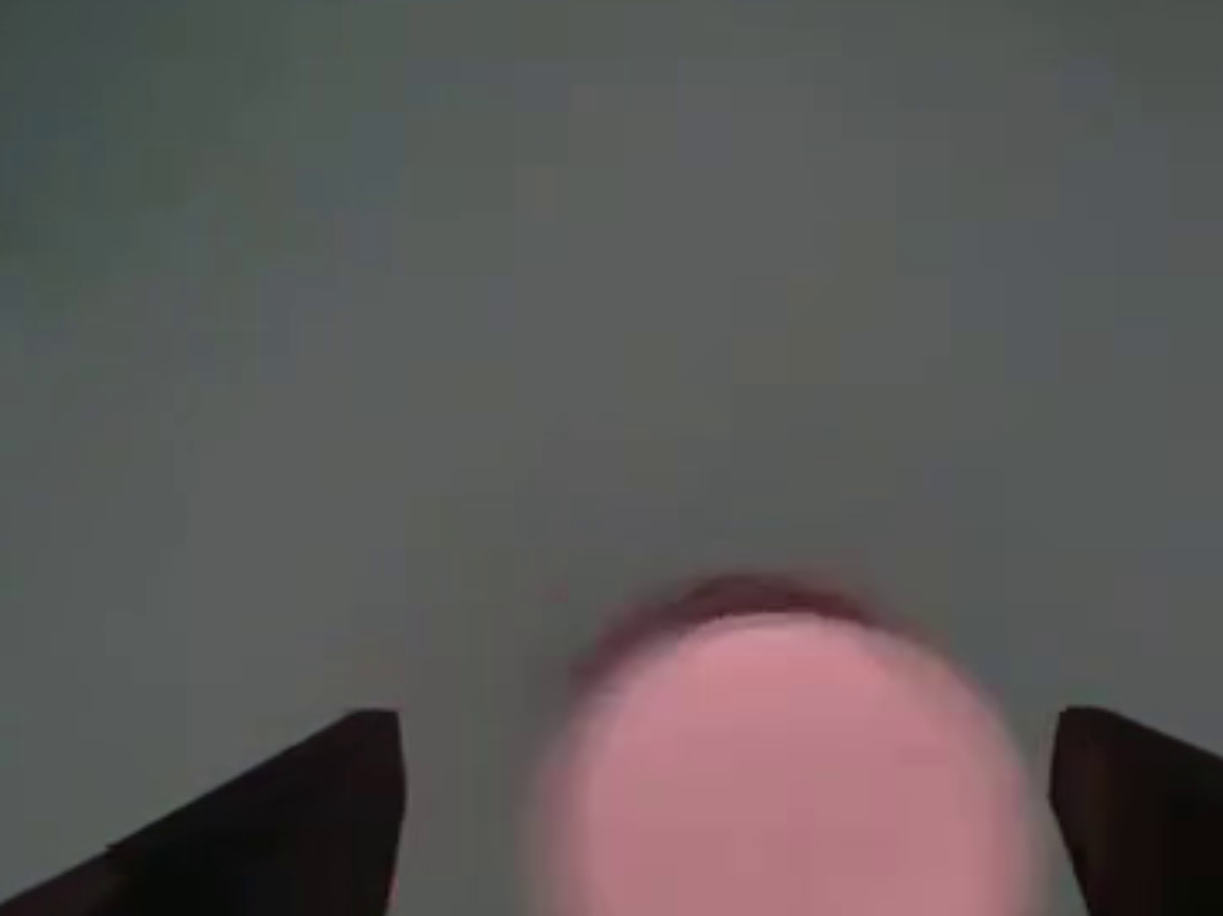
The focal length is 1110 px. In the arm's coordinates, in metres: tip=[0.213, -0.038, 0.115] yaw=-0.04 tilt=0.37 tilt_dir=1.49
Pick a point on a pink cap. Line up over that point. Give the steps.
Pink cap: at (792, 842)
Going straight down, the gripper lands at: (713, 732)
Error right in the picture ≈ 0.010 m
Error up in the picture ≈ -0.013 m
Picture right, in the arm's axes = (cos(yaw), sin(yaw)) = (cos(-0.04), sin(-0.04)) = (0.999, -0.040)
Picture up, in the arm's axes = (-sin(yaw), cos(yaw)) = (0.040, 0.999)
Move = error right × picture right + error up × picture up = 0.010 × (0.999, -0.040) + (-0.013) × (0.040, 0.999) = (0.009, -0.013) m
Target = tip + move = (0.213, -0.038) + (0.009, -0.013) = (0.222, -0.051) m
Distance to move = √(0.009² + (-0.013)²) = 0.016 m
Lined up to begin with (within 0.02 m)? 0.016 < 0.02, so yes
